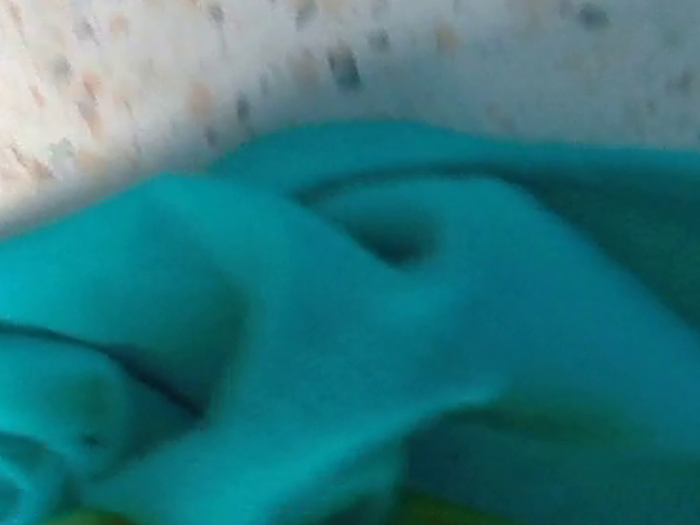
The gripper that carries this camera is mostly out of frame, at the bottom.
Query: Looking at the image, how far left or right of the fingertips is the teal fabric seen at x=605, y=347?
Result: right by 34 millimeters
